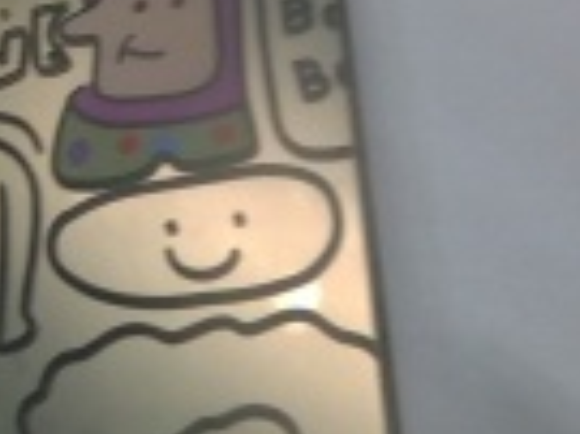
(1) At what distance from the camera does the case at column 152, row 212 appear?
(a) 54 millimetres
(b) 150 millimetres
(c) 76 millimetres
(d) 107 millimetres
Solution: b
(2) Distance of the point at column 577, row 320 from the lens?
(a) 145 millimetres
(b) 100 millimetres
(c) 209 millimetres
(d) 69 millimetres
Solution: a
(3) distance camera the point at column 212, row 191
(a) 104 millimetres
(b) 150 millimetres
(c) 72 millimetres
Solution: b
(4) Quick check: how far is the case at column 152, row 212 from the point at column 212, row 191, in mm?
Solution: 10 millimetres.
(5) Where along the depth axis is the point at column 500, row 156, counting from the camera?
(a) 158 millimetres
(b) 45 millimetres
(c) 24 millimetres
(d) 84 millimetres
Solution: a
